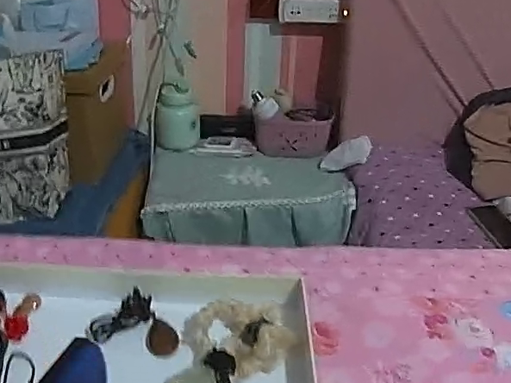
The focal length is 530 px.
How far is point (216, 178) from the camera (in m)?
1.182
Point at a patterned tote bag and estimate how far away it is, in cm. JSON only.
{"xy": [5, 109], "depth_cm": 83.5}
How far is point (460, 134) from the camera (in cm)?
126.4
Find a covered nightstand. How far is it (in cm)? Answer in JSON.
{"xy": [234, 202], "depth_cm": 111.2}
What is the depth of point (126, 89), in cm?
127.1
